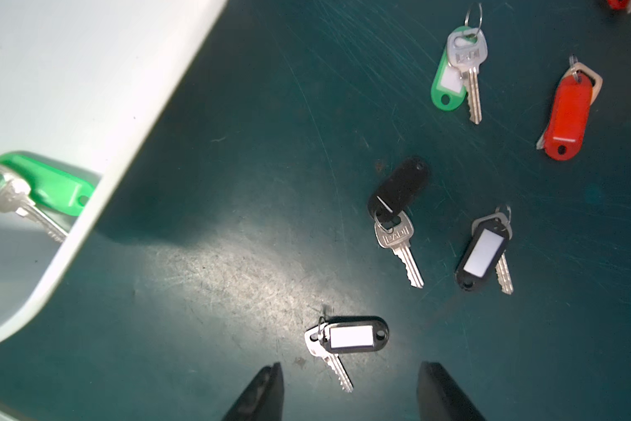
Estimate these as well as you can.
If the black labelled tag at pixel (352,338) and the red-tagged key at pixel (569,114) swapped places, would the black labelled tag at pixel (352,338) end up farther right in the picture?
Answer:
yes
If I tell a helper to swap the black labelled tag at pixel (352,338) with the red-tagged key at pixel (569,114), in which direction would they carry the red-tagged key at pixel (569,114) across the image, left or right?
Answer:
left
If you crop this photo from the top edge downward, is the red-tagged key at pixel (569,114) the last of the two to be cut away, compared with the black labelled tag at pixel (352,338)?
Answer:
no
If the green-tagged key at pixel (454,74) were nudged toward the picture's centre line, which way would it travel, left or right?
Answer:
left
